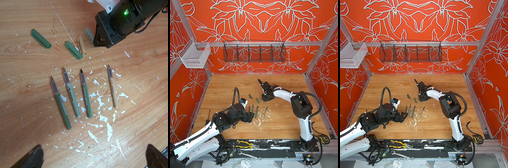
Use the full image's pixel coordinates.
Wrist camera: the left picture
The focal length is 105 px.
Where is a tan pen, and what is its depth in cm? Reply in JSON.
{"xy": [113, 89], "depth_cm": 29.4}
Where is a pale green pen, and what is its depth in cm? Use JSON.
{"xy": [72, 95], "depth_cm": 25.4}
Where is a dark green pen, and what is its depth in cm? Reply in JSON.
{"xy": [61, 105], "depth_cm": 23.9}
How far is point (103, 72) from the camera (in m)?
0.312
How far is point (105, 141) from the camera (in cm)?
25.5
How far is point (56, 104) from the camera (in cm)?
24.5
